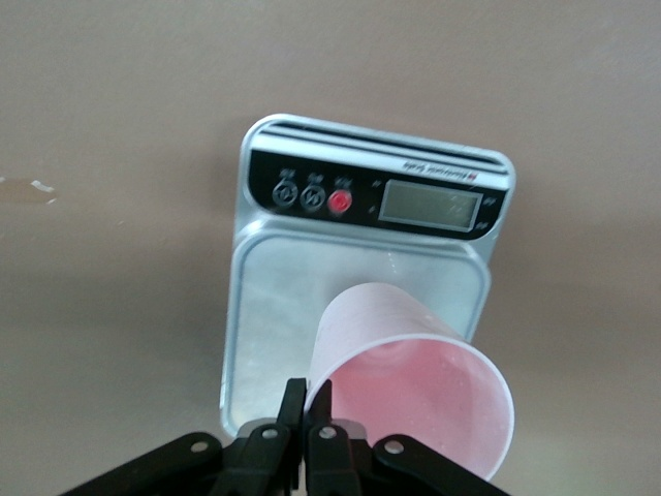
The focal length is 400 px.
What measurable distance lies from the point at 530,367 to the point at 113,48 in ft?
1.132

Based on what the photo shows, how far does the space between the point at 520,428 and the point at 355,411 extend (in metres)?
0.209

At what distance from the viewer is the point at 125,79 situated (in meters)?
0.203

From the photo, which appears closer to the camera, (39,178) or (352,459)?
(352,459)

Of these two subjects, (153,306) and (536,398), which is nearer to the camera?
(153,306)

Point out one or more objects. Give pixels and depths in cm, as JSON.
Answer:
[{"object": "scale", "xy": [258, 309], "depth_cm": 22.5}, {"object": "cup", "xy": [413, 389], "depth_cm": 21.0}]

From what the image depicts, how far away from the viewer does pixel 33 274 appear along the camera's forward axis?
0.239 meters

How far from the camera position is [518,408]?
12.92 inches

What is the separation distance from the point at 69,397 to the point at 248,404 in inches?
5.25

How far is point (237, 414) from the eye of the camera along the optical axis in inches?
9.98

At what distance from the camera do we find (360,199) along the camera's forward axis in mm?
210

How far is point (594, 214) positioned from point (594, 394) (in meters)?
0.165

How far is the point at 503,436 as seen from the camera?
0.505 ft

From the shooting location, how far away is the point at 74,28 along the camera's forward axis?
192mm

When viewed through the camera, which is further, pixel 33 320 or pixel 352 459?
pixel 33 320

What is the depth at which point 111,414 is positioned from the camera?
0.942 ft

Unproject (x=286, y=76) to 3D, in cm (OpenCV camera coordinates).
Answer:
(-2.5, -9.3, 21.1)

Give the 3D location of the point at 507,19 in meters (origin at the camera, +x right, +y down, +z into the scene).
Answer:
(0.092, -0.124, 0.211)
